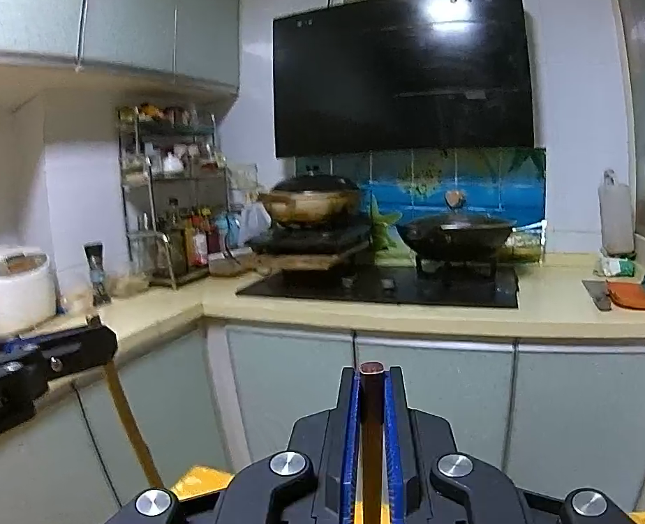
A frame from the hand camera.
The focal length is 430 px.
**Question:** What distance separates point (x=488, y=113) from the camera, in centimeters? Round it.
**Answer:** 115 cm.

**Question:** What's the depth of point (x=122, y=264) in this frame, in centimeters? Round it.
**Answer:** 132 cm.

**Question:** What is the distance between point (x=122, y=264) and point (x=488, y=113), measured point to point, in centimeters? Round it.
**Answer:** 124 cm.

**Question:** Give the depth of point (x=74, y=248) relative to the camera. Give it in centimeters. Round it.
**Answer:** 115 cm.

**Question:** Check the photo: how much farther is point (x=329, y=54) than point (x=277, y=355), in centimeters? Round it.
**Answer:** 23 cm.

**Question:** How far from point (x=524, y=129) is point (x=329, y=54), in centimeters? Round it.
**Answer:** 66 cm.

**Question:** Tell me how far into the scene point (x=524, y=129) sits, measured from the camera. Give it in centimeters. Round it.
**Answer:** 111 cm.

